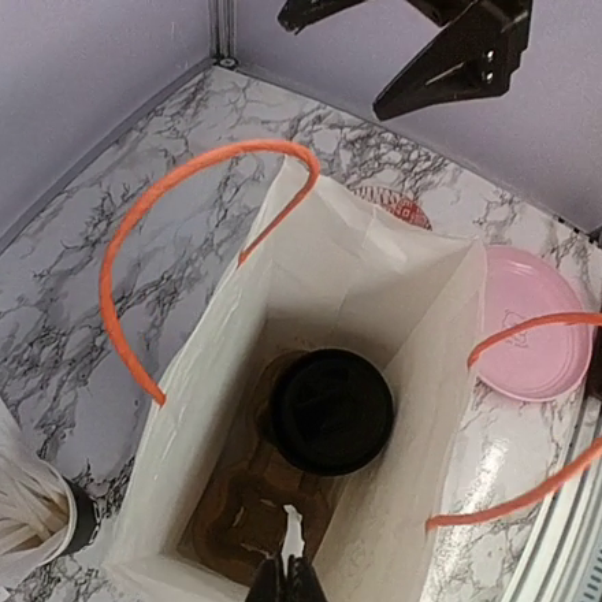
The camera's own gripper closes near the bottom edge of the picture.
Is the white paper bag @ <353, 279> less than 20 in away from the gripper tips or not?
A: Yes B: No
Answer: A
